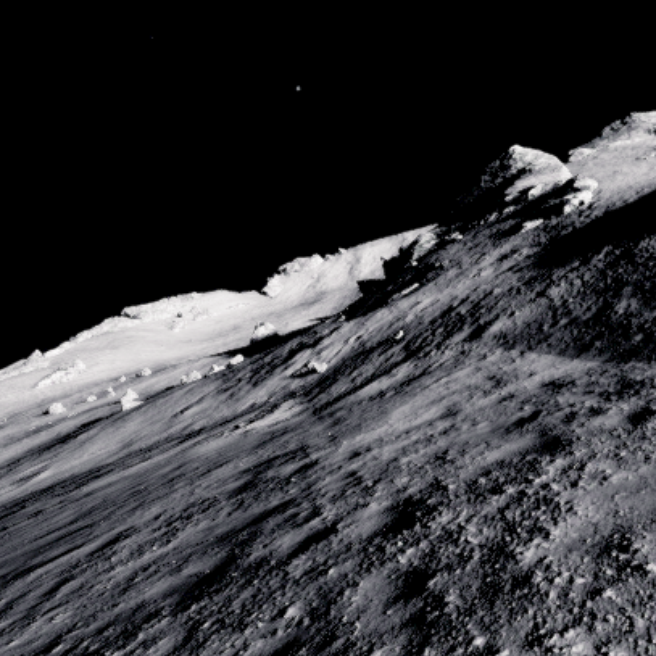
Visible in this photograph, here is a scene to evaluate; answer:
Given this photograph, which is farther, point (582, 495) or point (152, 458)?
point (152, 458)

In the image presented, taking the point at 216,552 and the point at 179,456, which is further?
the point at 179,456

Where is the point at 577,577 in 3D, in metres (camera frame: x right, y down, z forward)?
(1.55, 1.53, 3.24)

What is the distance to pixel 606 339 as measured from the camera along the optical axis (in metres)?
12.0

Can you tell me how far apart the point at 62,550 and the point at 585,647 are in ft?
31.6

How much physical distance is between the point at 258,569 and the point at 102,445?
28664mm

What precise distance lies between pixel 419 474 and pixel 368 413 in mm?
6454

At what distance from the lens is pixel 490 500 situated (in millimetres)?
5046

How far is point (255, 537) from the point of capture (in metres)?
6.70

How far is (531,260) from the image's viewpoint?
29.2 metres

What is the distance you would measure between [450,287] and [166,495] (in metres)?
24.3

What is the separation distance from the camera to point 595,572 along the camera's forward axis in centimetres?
322

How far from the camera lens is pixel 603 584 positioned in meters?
3.08

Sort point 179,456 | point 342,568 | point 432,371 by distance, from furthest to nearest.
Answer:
1. point 179,456
2. point 432,371
3. point 342,568

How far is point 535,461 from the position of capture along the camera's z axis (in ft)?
18.9

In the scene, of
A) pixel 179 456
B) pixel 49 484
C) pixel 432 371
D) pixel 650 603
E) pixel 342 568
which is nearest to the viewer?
pixel 650 603

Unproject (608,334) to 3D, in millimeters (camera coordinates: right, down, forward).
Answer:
(6986, 159, 12287)

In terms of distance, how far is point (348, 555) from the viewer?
4968 mm

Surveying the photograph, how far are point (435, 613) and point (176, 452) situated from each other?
17.5 metres

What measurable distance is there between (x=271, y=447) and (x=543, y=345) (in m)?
7.80

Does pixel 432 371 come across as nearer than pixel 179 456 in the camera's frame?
Yes

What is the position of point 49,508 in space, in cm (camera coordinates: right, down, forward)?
(-797, 512, 1656)

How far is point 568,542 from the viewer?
3.71m
